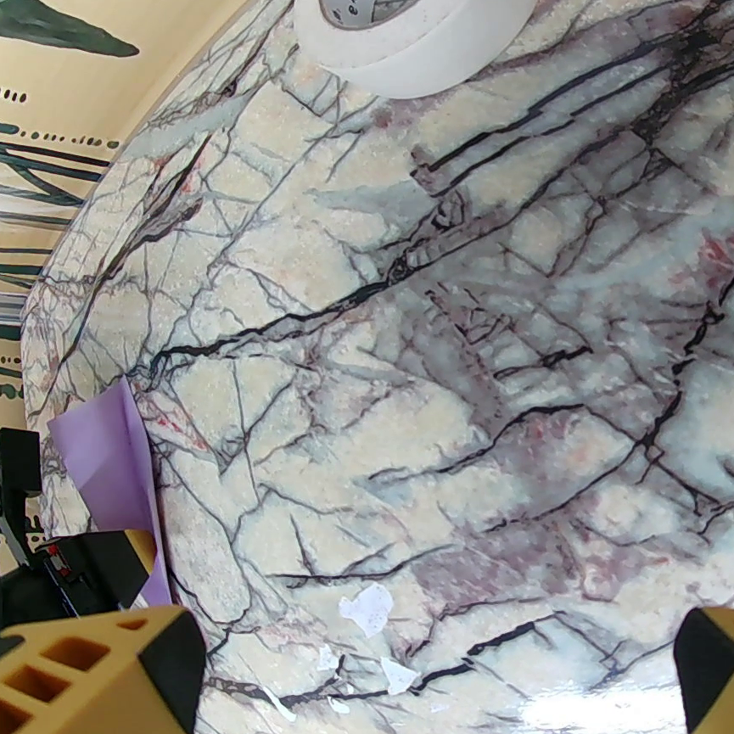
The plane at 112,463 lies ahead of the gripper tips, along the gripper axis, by 21.1 centimetres.
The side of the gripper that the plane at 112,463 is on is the left.
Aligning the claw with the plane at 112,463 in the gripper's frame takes 24.7 centimetres left and 16.6 centimetres down.
